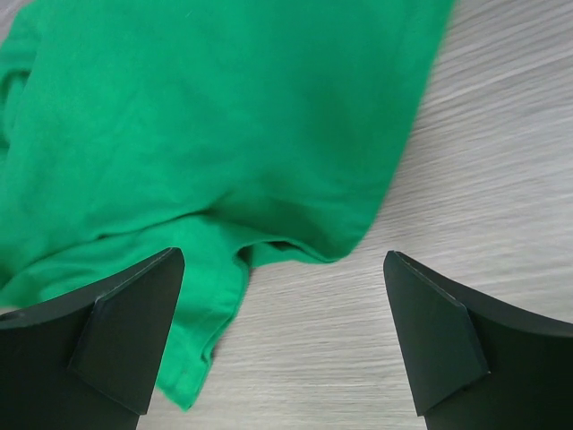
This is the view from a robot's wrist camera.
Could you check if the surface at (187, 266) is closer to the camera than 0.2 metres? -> nope
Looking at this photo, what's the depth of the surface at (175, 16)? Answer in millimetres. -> 219 millimetres
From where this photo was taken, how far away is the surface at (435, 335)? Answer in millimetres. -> 98 millimetres
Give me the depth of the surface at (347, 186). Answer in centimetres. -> 21.1 centimetres
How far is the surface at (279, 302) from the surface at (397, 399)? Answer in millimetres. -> 106 millimetres
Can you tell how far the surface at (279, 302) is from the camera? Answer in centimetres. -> 25.3 centimetres
